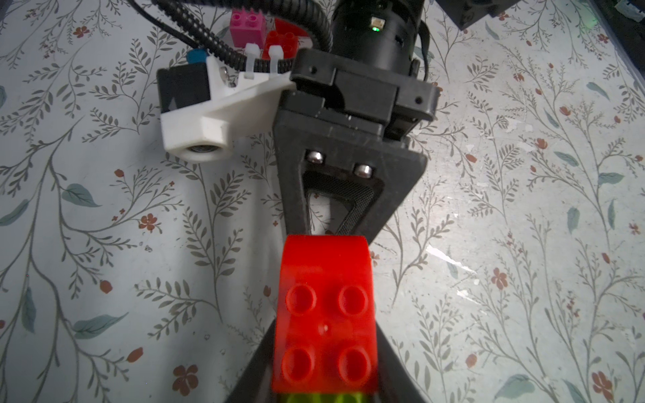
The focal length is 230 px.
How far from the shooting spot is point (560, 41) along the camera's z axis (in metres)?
0.276

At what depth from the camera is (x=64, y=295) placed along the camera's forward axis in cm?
15.6

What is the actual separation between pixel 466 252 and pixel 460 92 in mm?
160

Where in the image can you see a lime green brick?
(320,398)

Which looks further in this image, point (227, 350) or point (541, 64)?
point (541, 64)

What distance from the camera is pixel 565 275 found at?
0.594 ft

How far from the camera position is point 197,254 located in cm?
17.0

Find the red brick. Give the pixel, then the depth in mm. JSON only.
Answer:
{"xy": [324, 313], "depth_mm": 71}

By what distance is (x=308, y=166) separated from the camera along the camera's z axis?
114 millimetres

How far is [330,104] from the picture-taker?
0.109 m

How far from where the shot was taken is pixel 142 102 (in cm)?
21.1

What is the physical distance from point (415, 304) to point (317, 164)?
0.127 m

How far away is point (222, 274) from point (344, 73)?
0.489 feet

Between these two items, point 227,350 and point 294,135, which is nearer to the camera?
point 294,135

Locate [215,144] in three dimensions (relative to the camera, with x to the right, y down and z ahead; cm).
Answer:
(-6.0, -3.0, 12.6)

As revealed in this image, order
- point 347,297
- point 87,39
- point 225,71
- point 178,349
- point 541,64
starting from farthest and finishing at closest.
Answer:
1. point 541,64
2. point 87,39
3. point 178,349
4. point 225,71
5. point 347,297

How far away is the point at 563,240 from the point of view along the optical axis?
0.191 m

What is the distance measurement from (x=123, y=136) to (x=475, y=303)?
0.319 meters

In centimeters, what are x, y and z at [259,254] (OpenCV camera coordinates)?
(-4.8, 3.8, 17.3)
